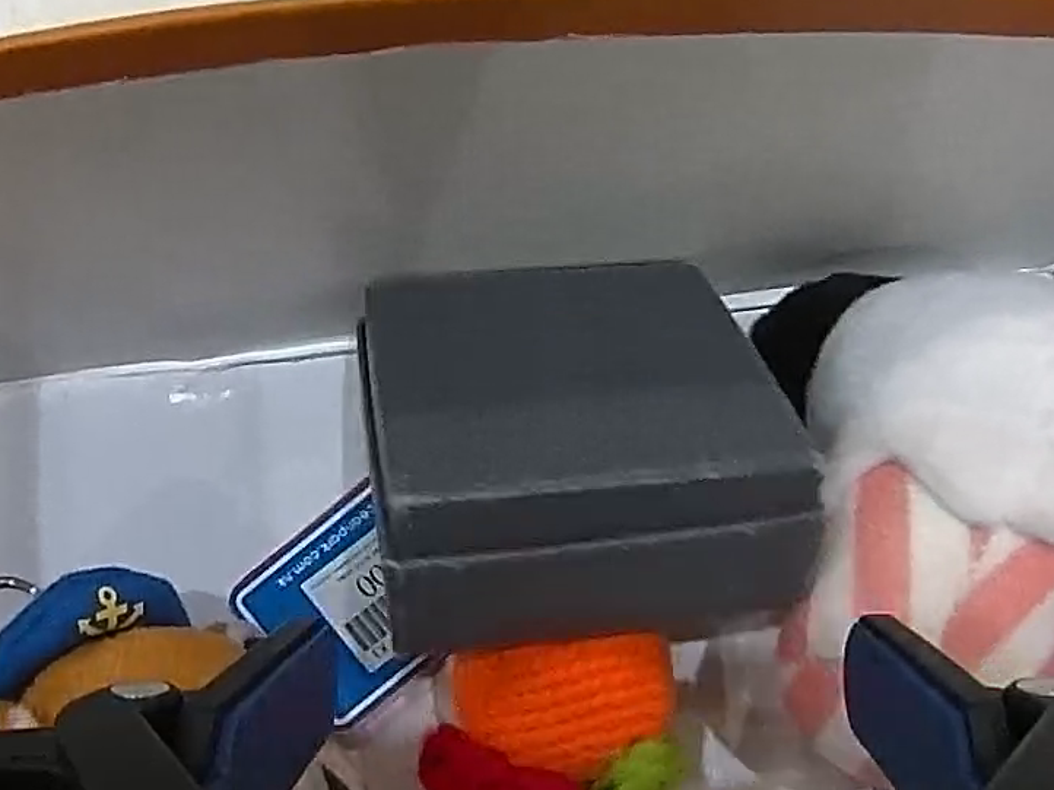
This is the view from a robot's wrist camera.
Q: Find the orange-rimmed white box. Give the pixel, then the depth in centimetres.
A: (444,2), 13.6 cm
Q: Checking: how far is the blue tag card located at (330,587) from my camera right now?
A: approximately 21.1 cm
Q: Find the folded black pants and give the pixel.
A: no folded black pants in view
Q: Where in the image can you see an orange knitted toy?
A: (564,689)
